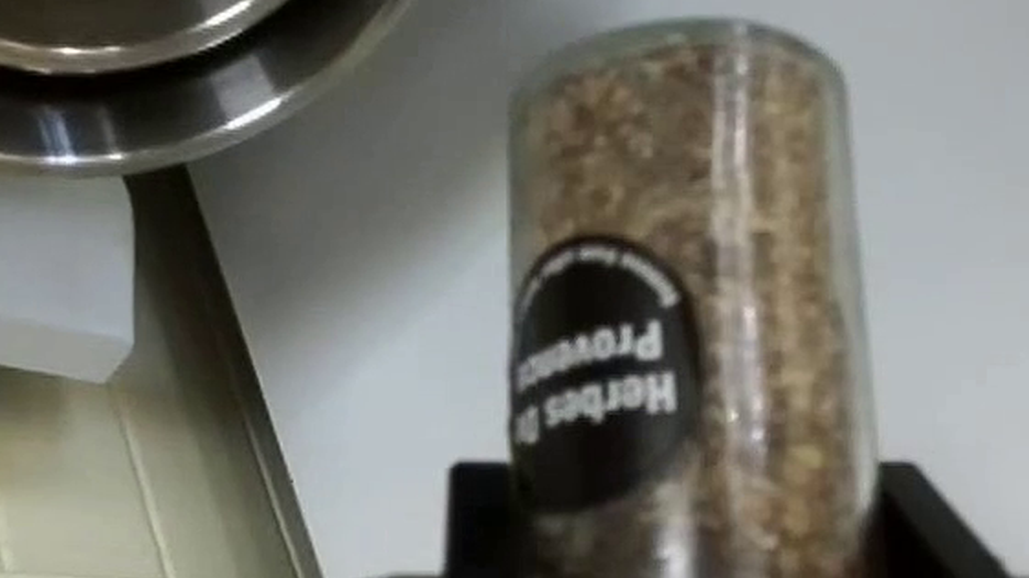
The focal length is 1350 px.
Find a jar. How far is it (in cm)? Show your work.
Position in the image: (710, 287)
Endpoints: (510, 446), (873, 415)
Apparent size = sqrt((873 - 510)^2 + (446 - 415)^2) = 364 px
Physical size: about 4.1 cm
Distance = focal length * physical size / apparent size = 1350 * 4.1 / 364 = 15.2 cm
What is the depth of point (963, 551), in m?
0.141
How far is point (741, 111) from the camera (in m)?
0.154
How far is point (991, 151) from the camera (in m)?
0.445
